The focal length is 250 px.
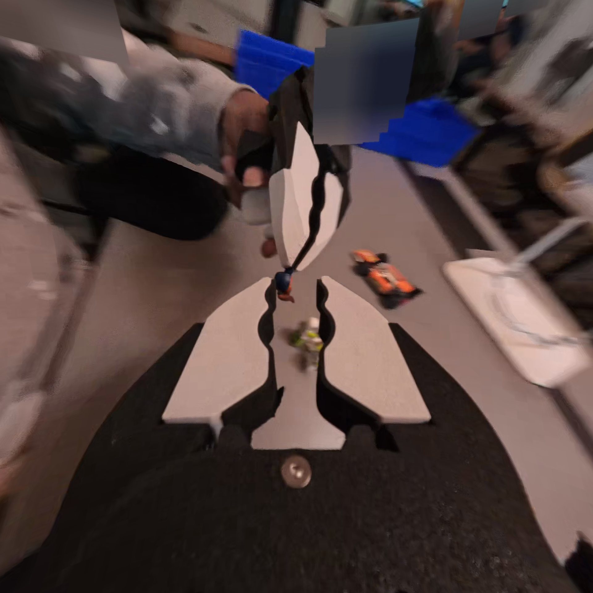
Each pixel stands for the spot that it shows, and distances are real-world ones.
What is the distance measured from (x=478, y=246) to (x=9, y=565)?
713 millimetres

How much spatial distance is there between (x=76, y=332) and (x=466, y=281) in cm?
53.8

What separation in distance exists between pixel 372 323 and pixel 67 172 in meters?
0.405

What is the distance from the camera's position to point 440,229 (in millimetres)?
513

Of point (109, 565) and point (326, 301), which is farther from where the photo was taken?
point (326, 301)

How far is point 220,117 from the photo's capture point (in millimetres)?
214

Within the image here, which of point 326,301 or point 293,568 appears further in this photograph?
point 326,301

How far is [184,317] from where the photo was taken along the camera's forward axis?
25.9 cm

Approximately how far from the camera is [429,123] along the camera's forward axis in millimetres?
582

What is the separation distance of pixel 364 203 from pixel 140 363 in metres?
0.448

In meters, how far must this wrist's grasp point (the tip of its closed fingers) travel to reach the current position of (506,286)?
0.493

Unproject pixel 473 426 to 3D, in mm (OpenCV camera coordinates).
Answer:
(44, 32, 61)

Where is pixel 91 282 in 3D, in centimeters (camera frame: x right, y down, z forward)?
(-20.7, -1.4, 25.1)

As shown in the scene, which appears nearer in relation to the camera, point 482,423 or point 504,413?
point 482,423

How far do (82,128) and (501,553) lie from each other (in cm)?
42.8

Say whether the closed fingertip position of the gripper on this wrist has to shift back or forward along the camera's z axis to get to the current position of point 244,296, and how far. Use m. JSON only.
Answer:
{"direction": "back", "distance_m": 0.034}

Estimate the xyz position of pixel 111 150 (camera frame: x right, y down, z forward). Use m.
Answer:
(-0.254, -0.200, 0.341)

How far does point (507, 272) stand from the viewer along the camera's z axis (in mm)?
445

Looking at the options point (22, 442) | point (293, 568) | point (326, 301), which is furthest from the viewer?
point (22, 442)

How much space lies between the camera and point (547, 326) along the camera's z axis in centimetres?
42.5

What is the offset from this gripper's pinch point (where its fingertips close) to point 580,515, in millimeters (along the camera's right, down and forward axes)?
(303, 242, 121)

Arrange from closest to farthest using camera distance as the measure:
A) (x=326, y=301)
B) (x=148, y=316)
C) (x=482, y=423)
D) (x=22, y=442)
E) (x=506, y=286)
(x=482, y=423)
(x=326, y=301)
(x=22, y=442)
(x=148, y=316)
(x=506, y=286)

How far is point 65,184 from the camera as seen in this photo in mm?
301

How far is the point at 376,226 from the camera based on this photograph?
1.490ft

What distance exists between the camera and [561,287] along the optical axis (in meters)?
2.042

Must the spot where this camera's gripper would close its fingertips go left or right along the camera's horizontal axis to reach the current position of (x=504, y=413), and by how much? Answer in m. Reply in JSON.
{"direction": "right", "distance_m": 0.258}

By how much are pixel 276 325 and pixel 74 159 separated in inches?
13.00
